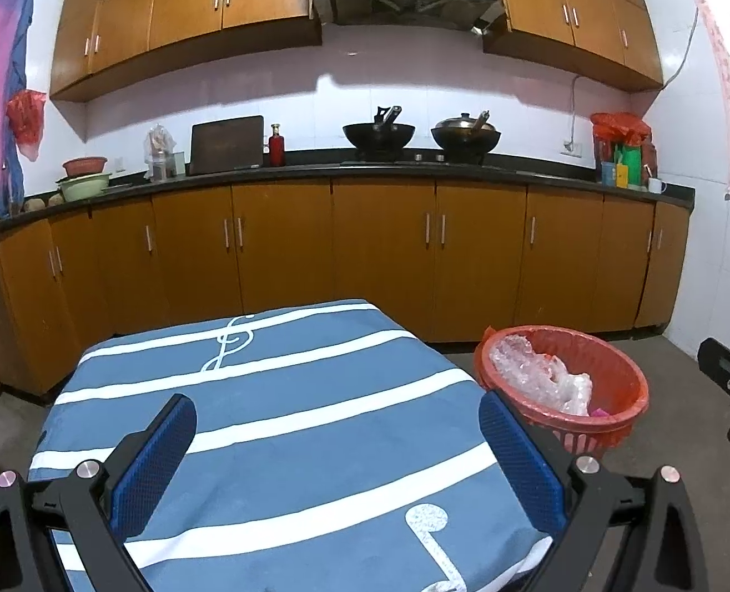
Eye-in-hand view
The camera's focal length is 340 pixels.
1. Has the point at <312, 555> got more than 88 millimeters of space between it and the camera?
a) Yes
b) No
a
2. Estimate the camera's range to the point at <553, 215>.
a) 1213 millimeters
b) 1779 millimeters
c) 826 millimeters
a
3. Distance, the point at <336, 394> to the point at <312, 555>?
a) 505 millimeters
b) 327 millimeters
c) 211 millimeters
c
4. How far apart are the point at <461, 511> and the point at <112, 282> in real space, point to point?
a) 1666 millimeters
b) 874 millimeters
a
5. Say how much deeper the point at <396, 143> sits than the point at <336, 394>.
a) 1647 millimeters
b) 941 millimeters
b
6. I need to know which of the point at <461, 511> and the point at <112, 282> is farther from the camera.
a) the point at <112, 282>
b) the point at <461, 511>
a
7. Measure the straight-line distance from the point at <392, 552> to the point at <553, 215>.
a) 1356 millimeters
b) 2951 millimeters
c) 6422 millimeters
a
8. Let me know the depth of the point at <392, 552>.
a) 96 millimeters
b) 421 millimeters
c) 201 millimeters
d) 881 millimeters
c
